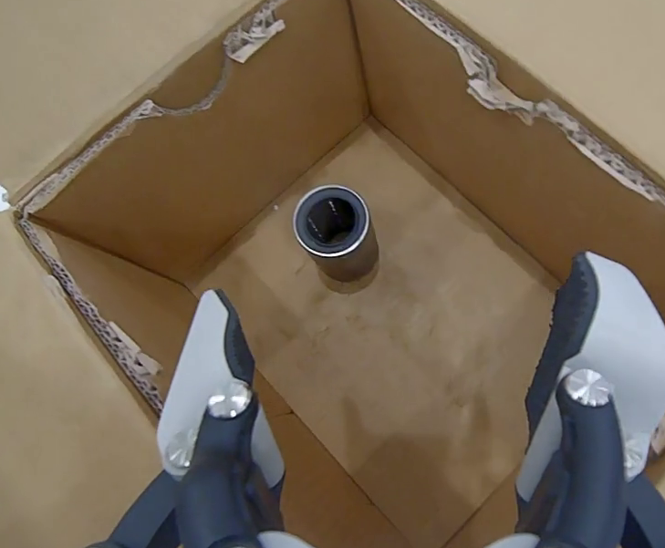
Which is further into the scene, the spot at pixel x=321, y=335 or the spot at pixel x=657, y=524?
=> spot at pixel x=321, y=335
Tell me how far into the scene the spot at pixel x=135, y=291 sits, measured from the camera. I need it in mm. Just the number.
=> 280
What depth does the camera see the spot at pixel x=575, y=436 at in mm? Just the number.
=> 65
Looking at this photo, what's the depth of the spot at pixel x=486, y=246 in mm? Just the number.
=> 333
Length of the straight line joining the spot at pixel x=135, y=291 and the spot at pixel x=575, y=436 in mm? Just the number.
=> 266
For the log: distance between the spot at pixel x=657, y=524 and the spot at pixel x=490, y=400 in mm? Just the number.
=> 248
